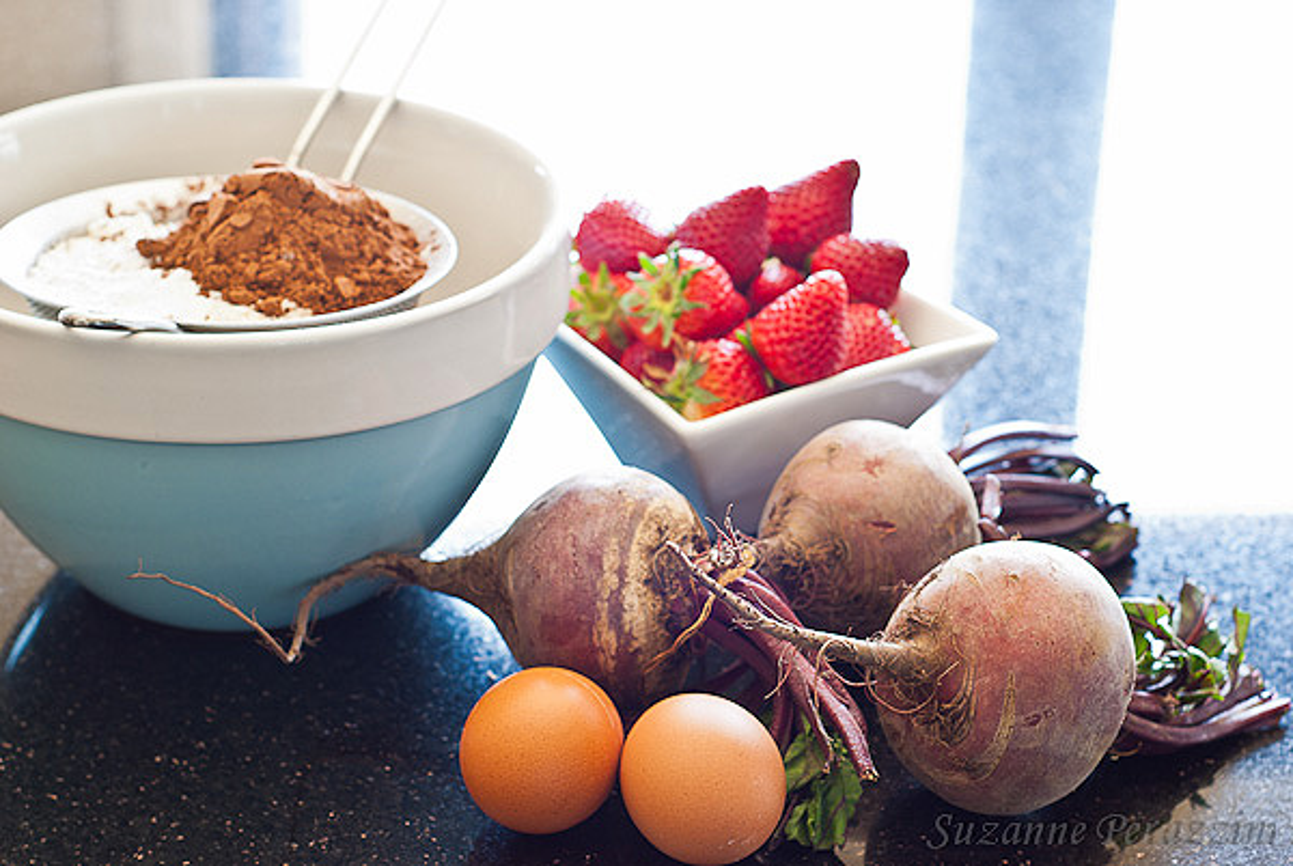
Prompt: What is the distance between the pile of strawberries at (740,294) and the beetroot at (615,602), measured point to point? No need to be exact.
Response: 16 cm

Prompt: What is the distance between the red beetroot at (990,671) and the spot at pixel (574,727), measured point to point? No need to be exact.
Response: 12 cm

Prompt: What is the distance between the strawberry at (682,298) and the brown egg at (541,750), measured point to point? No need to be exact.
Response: 18 cm

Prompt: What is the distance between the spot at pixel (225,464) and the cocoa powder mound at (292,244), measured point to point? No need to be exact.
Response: 9 cm

